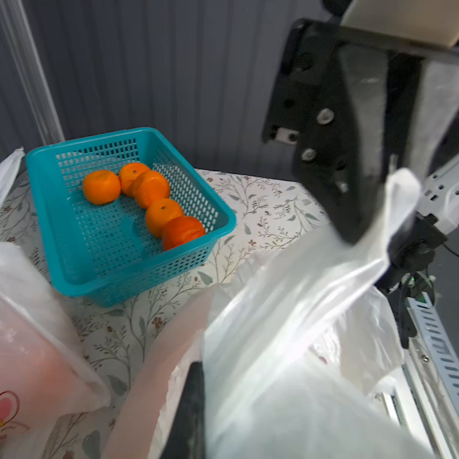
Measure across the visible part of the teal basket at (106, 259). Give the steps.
Physical span: about 26.3 cm
Opposite edges: (41, 234), (217, 195)
Span in pixels = sqrt((217 - 41)^2 + (234 - 195)^2) = 180 px
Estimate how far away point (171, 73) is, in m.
0.573
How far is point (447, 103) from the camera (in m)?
0.101
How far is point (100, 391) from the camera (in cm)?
29.6
